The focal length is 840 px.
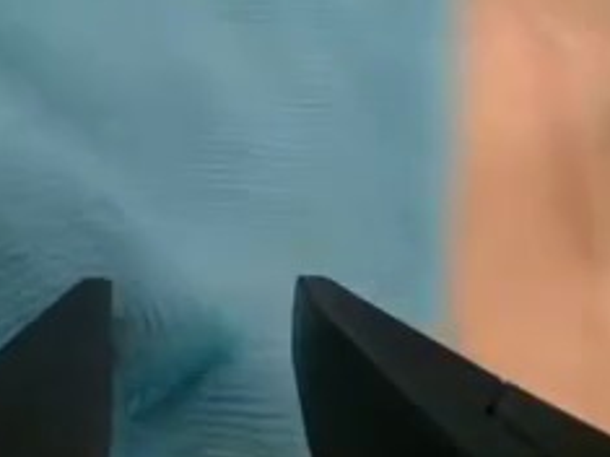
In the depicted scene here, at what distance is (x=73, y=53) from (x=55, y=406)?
9.7 cm

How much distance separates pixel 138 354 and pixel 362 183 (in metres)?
0.067

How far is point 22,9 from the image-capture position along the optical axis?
0.146 meters

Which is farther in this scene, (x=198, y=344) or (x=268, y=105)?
(x=268, y=105)

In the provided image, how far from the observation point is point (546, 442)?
0.231 feet

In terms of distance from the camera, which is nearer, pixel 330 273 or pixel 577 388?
pixel 330 273

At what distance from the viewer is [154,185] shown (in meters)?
0.153

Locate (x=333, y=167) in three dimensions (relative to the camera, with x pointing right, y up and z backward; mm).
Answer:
(5, 13, -179)

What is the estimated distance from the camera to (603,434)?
0.073 metres

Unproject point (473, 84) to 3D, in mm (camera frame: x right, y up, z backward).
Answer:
(39, 35, -211)

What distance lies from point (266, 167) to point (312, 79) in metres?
0.025

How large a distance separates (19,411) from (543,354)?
15.2 cm

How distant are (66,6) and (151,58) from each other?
0.019 metres

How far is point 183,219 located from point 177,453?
4.1 cm

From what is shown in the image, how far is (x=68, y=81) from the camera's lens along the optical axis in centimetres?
14.9

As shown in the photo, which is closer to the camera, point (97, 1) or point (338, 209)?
point (97, 1)

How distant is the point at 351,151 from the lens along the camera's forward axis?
18.3cm

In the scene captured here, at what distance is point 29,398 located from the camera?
0.228ft

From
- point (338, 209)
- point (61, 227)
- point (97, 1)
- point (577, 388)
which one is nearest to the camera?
point (61, 227)

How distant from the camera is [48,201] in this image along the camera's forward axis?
0.447 ft

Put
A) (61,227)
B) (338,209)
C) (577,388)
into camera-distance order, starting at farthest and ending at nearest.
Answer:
(577,388)
(338,209)
(61,227)

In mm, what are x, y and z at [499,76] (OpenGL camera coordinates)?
(46, 38, -217)

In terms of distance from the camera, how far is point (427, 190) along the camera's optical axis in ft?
0.631
